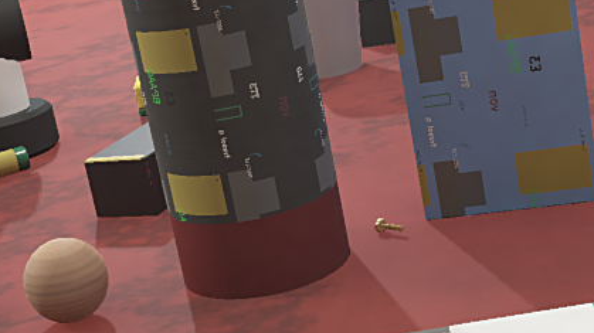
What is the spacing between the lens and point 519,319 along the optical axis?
0.509m

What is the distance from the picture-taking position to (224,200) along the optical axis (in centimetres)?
63.5

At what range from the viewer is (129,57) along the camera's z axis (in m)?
1.341

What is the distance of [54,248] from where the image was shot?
64.6cm

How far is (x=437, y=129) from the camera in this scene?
2.276 ft

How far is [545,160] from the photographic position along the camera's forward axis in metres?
0.690

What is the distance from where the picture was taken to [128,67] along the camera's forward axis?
1.291m

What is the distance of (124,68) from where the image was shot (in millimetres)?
1288

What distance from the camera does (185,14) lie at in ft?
2.001
